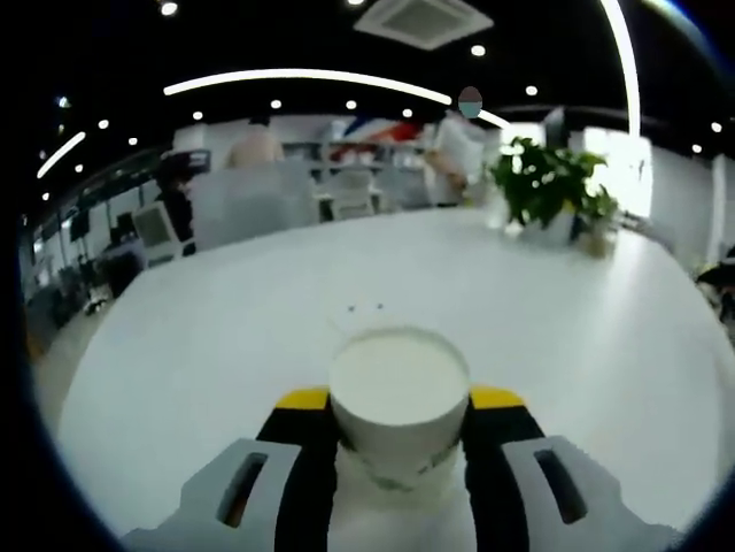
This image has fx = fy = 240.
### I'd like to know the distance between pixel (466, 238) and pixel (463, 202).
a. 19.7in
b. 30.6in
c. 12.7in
b

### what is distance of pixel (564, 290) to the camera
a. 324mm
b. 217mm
a

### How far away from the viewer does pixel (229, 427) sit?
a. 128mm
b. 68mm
a

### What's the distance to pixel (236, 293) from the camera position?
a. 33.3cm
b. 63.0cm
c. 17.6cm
a

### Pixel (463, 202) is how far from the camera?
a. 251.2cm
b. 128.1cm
b

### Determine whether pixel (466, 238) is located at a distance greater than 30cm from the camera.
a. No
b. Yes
b

